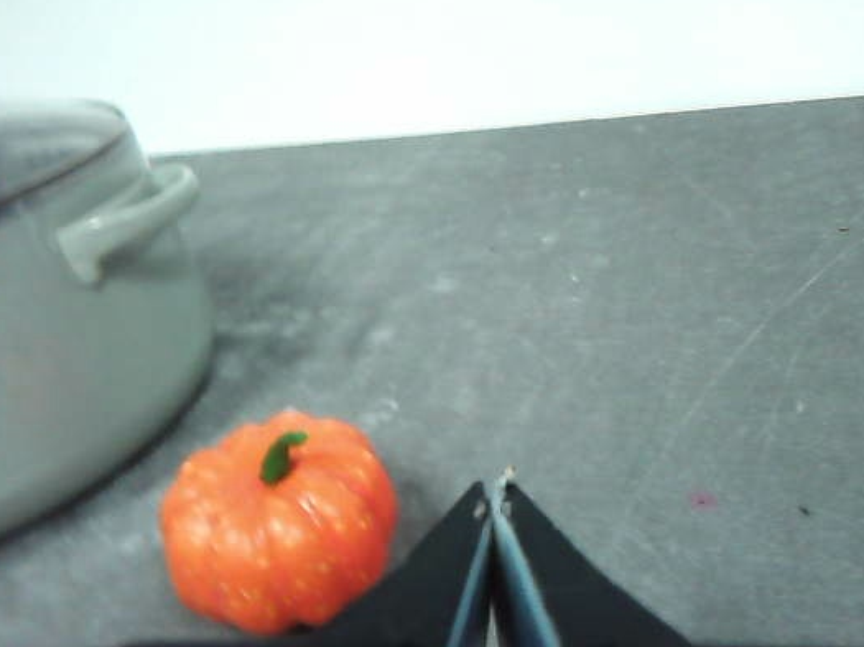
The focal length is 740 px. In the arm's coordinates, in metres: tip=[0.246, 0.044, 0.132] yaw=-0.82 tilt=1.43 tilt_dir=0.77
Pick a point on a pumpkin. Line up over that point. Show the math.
Pumpkin: at (280, 525)
Going straight down, the gripper lands: below the picture
Error right in the picture: about -0.079 m
Error up in the picture: about 0.082 m
Picture right, in the arm's axes = (cos(yaw), sin(yaw)) = (cos(-0.82), sin(-0.82)) = (0.682, -0.731)
Picture up, in the arm's axes = (-sin(yaw), cos(yaw)) = (0.731, 0.682)
Move = error right * picture right + error up * picture up = -0.079 * (0.682, -0.731) + 0.082 * (0.731, 0.682) = (0.006, 0.114) m
New position = tip + move = (0.246, 0.044) + (0.006, 0.114) = (0.252, 0.158) m
Length of the move = sqrt(0.006^2 + 0.114^2) = 0.114 m
Lined up before the move (within 0.02 m)? 0.114 >= 0.02, so no
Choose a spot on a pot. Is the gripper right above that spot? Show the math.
Pot: at (53, 293)
Going straight down, the gripper lands: below the picture
Error right in the picture: about -0.178 m
Error up in the picture: about 0.166 m
Picture right, in the arm's axes = (cos(yaw), sin(yaw)) = (cos(-0.82), sin(-0.82)) = (0.682, -0.731)
Picture up, in the arm's axes = (-sin(yaw), cos(yaw)) = (0.731, 0.682)
Move = error right * picture right + error up * picture up = -0.178 * (0.682, -0.731) + 0.166 * (0.731, 0.682) = (0.000, 0.243) m
New position = tip + move = (0.246, 0.044) + (0.000, 0.243) = (0.246, 0.287) m
Length of the move = sqrt(0.000^2 + 0.243^2) = 0.243 m
Lined up (within 0.02 m)? 0.243 >= 0.02, so no
